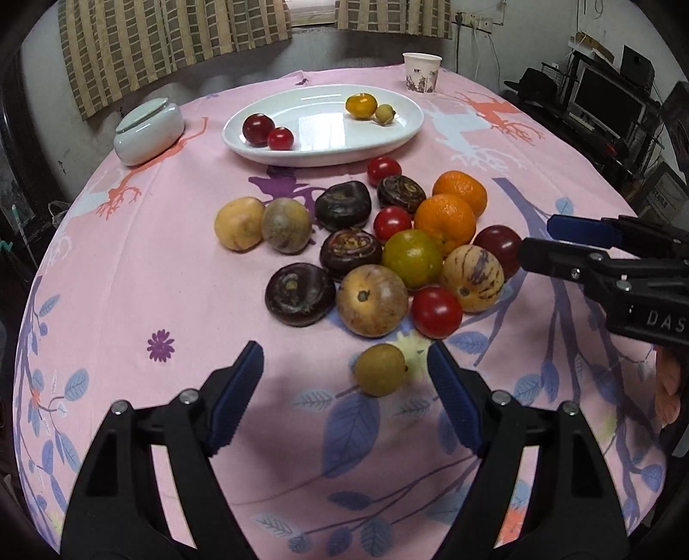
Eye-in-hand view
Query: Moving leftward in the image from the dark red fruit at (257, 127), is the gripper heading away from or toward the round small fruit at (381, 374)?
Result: Away from.
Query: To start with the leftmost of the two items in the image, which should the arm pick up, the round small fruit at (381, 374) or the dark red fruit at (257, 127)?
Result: The dark red fruit.
